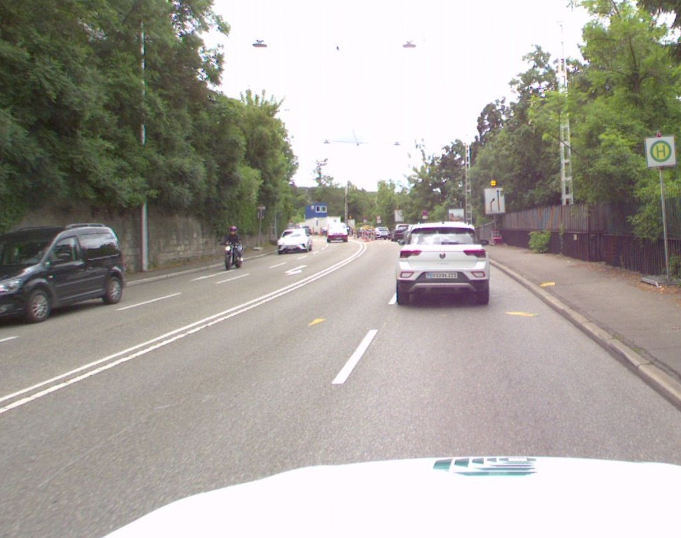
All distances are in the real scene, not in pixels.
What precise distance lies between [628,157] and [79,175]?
15889 millimetres

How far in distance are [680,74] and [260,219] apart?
37.1m

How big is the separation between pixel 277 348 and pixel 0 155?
38.2 ft

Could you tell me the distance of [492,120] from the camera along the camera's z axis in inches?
2767

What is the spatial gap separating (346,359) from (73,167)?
1553 cm

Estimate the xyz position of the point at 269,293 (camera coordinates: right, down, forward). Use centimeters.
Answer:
(-148, 52, 1575)

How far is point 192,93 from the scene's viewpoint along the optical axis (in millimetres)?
28305

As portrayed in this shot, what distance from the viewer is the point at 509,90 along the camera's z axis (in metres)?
32.6

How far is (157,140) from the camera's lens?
26.7 meters

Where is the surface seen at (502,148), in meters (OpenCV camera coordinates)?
(9.98, -7.26, 37.08)

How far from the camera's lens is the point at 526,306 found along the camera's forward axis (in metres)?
11.2

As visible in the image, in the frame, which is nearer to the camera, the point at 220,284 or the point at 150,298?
the point at 150,298

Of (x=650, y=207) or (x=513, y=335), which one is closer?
(x=513, y=335)

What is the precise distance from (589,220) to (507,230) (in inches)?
681

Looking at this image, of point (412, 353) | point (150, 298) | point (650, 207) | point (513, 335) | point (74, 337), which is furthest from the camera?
point (150, 298)

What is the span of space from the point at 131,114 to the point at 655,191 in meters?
17.6

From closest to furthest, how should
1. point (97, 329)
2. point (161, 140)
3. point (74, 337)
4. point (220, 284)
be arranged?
point (74, 337)
point (97, 329)
point (220, 284)
point (161, 140)

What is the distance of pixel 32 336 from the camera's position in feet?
36.8

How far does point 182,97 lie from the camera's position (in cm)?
2747

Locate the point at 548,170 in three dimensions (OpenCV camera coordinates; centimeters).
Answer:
(1075, -496, 3084)

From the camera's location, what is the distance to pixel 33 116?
18061mm

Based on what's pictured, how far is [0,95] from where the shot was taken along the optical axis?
17.2 metres

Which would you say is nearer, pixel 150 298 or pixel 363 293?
pixel 363 293
